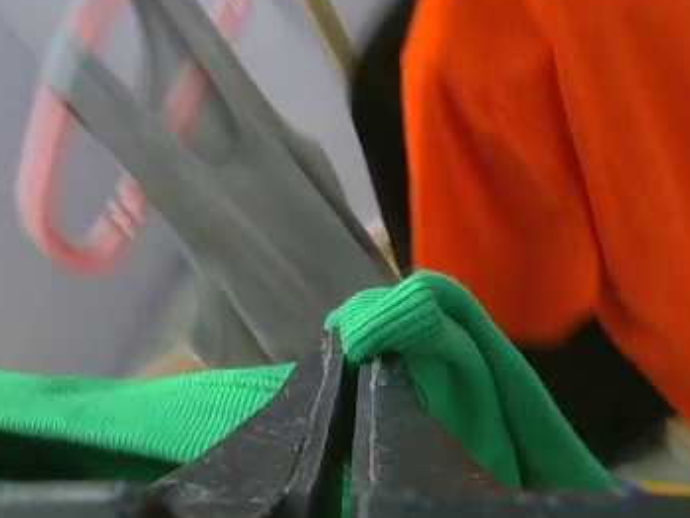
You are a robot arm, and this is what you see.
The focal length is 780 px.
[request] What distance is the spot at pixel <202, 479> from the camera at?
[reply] Maybe 8.1 centimetres.
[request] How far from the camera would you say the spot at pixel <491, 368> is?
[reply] Looks like 15.0 centimetres.
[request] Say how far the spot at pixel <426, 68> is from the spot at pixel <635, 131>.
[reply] About 14.5 centimetres apart.
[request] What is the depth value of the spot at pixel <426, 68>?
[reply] Maybe 41.0 centimetres.
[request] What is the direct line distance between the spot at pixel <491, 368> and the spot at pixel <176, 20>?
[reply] Close to 52.6 centimetres.
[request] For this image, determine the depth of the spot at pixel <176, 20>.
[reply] About 60.8 centimetres from the camera.
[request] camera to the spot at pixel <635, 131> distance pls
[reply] Roughly 46.2 centimetres.
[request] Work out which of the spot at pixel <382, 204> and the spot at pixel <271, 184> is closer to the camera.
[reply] The spot at pixel <382, 204> is nearer the lens.
